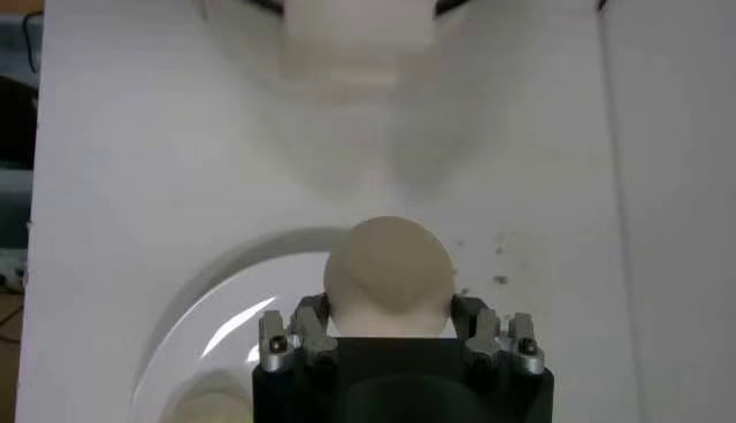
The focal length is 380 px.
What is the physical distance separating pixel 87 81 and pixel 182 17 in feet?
0.36

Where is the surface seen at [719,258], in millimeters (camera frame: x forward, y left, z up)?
(326, -303, -39)

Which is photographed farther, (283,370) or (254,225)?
(254,225)

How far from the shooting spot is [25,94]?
752mm

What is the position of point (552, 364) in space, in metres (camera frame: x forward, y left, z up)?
(0.398, -0.192, -0.162)

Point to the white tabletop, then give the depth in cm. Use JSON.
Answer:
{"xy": [150, 150], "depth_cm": 36.3}

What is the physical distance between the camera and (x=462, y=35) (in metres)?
0.42

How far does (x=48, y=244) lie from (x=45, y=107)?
0.13m

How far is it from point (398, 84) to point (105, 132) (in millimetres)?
295

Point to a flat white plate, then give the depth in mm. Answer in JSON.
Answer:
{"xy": [230, 299], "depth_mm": 338}

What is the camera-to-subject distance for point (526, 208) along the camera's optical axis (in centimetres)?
41.1

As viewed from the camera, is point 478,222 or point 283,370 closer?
point 283,370

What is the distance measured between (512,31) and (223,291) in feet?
1.37

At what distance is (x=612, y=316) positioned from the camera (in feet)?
1.35

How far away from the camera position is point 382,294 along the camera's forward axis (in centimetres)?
21.4

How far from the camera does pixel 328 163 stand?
386 mm

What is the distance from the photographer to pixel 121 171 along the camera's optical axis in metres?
0.36

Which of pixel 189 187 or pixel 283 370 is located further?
pixel 189 187

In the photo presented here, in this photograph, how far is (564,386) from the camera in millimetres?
398
